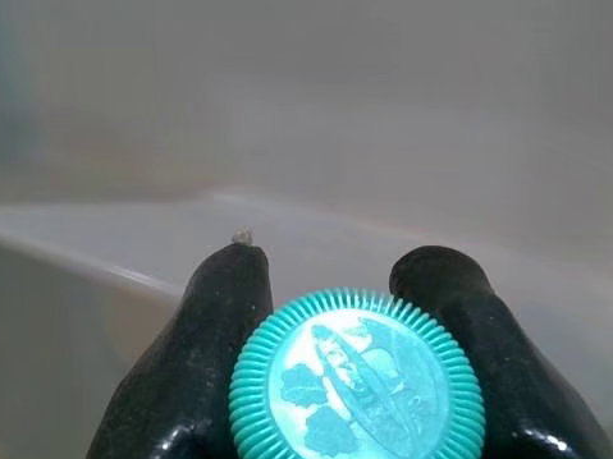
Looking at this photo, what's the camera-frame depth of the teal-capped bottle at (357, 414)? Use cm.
6.0 centimeters from the camera.
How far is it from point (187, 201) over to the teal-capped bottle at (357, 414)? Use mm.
Somewhere around 175 millimeters.
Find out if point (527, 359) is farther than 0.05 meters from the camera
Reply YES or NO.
YES.
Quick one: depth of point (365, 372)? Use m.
Depth: 0.063 meters.
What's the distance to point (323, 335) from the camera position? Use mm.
I'd estimate 65 millimeters.
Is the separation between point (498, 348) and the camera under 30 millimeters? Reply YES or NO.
NO.
